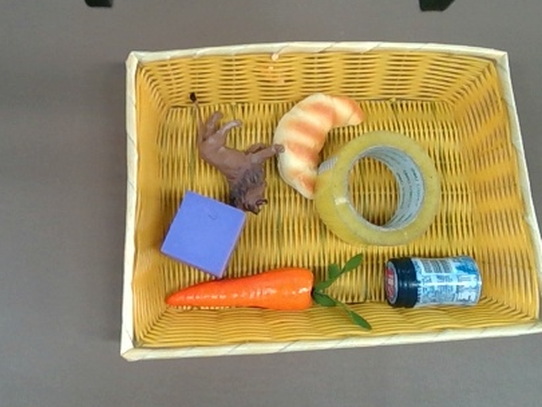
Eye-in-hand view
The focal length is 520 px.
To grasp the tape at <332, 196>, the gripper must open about 4.7in.
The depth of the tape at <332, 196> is 19.2in.
